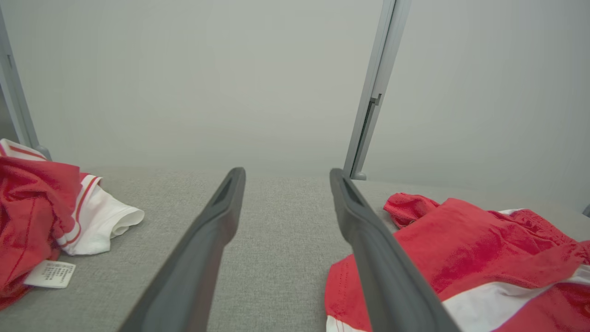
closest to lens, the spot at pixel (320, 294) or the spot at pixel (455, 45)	spot at pixel (320, 294)
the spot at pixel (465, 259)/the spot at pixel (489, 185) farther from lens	spot at pixel (489, 185)
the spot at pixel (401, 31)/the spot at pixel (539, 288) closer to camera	spot at pixel (539, 288)
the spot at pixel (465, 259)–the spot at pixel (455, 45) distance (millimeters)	612
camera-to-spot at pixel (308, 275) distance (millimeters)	232
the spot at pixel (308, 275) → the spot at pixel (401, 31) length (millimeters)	634
